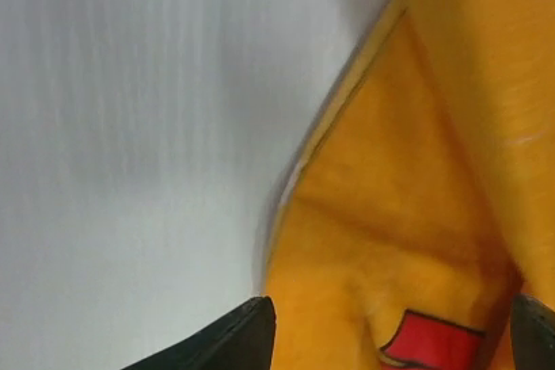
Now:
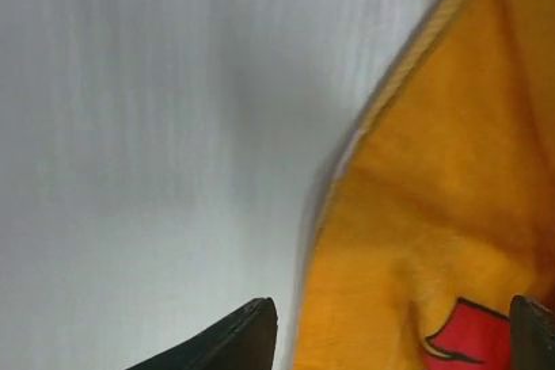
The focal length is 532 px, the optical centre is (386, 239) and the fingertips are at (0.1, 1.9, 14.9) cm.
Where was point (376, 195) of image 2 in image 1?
[320, 220]
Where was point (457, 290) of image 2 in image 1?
[405, 302]
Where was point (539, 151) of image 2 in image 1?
[469, 171]
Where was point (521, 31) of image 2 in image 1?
[435, 67]
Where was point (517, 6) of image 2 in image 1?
[426, 46]
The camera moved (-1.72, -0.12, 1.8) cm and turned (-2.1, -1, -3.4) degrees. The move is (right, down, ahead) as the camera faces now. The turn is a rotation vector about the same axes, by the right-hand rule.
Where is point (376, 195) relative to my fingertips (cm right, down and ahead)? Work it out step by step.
Same point in image 1: (320, 220)
Lens distortion: small
Corrected for the turn = (320, 220) rotated by (2.1, 1, 3.4) degrees = (331, 197)
Parallax in x = 331 − 376 = -45 px
Pixels from centre = 331 − 386 = -55 px
Depth = (focal length × move right − pixels from centre × move ahead) / parallax = (532 × (-1.72) − (-55) × 1.8) / (-45) = (-915.04 − (-99)) / (-45) = -816.04 / (-45) = 18.1 cm
Right of the camera = (x − centre x) × depth / focal length = (376 − 386) × 18.1 / 532 = -0.3 cm
Down from the camera = (y − centre y) × depth / focal length = (195 − 239) × 18.1 / 532 = -1.5 cm
Offset = (right, down, depth) − fingertips = (-0.3, -1.5, 18.1) − (0.1, 1.9, 14.9) = (-0.4, -3.4, 3.2) cm
Between the fingers? no
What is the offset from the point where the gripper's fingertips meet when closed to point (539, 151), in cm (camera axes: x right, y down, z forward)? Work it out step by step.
Same point in image 1: (469, 171)
Lens distortion: small
Corrected for the turn = (469, 171) rotated by (2.1, 1, 3.4) degrees = (483, 156)
Parallax in x = 483 − 539 = -56 px
Pixels from centre = 483 − 386 = 97 px
Depth = (focal length × move right − pixels from centre × move ahead) / parallax = (532 × (-1.72) − 97 × 1.8) / (-56) = (-915.04 − 174.6) / (-56) = -1089.64 / (-56) = 19.5 cm
Right of the camera = (x − centre x) × depth / focal length = (539 − 386) × 19.5 / 532 = 5.6 cm
Down from the camera = (y − centre y) × depth / focal length = (151 − 239) × 19.5 / 532 = -3.2 cm
Offset = (right, down, depth) − fingertips = (5.6, -3.2, 19.5) − (0.1, 1.9, 14.9) = (5.5, -5.1, 4.6) cm
Between the fingers? no
